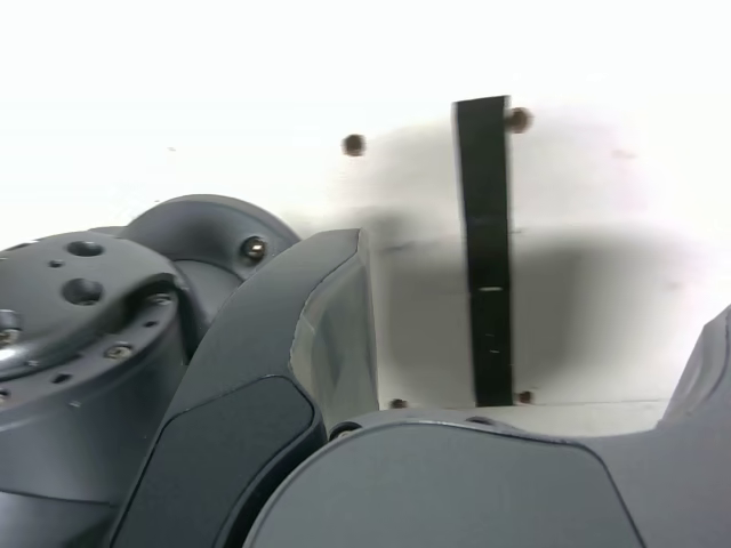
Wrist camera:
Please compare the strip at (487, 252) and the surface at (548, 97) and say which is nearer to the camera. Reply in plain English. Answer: The surface at (548, 97) sits closer.
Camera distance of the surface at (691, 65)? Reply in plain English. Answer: 156 millimetres, roughly.
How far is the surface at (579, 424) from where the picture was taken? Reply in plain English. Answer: Somewhere near 229 millimetres.
